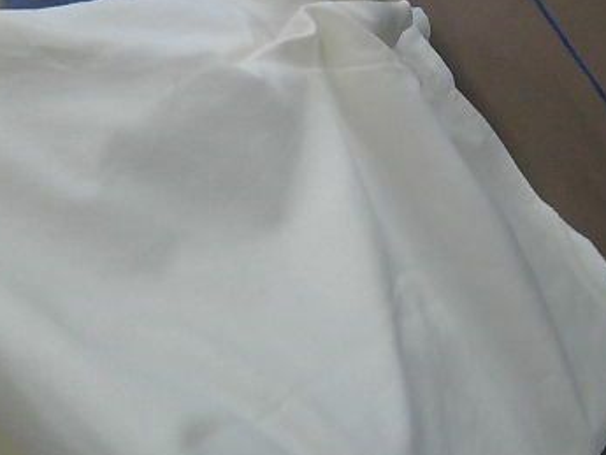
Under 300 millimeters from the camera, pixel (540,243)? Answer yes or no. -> no
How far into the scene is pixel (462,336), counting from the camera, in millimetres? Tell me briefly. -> About 338 millimeters from the camera.
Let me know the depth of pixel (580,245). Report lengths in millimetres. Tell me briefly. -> Around 417 millimeters.
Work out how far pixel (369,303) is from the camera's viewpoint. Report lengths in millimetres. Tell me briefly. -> Looks like 300 millimeters.
